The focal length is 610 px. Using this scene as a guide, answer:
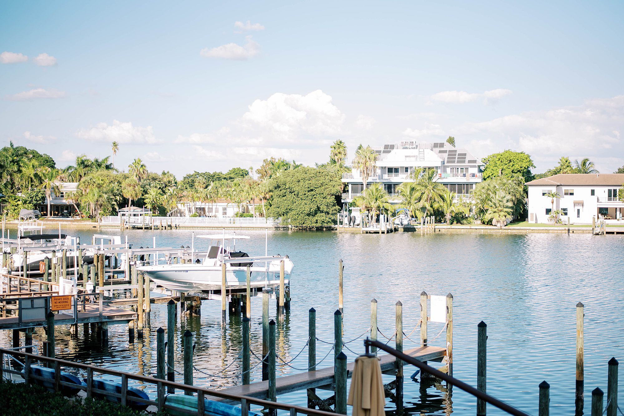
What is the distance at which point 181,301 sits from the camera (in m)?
29.1

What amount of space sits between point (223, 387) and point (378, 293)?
62.3 feet

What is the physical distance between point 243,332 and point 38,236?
26525 millimetres

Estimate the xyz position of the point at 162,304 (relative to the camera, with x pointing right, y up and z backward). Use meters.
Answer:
(-8.44, -5.44, -34.34)

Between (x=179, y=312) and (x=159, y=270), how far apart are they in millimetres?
2914

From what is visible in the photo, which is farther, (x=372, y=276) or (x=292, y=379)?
(x=372, y=276)

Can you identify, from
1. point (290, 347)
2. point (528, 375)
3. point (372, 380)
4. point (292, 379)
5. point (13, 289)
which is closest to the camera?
point (372, 380)

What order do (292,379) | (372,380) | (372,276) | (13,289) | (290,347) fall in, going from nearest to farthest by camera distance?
(372,380)
(292,379)
(290,347)
(13,289)
(372,276)

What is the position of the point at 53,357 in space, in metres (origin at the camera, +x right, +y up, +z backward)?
(-7.79, -4.52, -18.42)

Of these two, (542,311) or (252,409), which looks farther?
(542,311)

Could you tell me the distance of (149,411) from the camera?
1398 cm

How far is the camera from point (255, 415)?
40.8 feet

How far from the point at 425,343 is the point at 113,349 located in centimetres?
1193

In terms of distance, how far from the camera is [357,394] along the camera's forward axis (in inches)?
414

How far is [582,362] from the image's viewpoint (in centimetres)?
1599

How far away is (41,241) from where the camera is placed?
133ft

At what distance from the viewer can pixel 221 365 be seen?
2180cm

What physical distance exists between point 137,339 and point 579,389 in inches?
648

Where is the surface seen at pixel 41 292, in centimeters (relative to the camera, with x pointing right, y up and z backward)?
(-1018, -318, -2292)

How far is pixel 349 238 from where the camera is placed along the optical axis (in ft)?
262

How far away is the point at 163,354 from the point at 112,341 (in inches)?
381

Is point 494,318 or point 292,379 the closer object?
point 292,379

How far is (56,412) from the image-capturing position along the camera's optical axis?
40.2 feet
